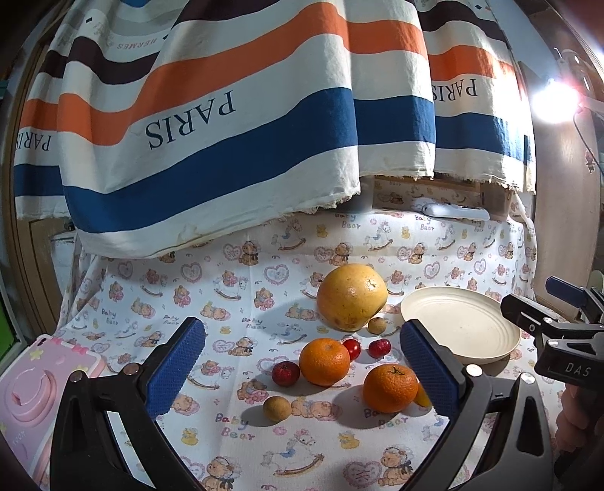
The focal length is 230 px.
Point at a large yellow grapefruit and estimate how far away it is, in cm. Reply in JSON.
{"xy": [353, 292], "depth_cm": 25.8}
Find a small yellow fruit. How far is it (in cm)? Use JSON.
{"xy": [275, 408], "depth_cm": 15.7}
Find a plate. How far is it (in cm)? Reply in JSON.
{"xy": [464, 321], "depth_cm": 27.6}
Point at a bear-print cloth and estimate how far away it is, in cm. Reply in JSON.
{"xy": [250, 283], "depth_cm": 33.9}
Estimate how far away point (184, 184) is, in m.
0.246
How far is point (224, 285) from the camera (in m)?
0.335
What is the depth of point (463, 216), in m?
0.325
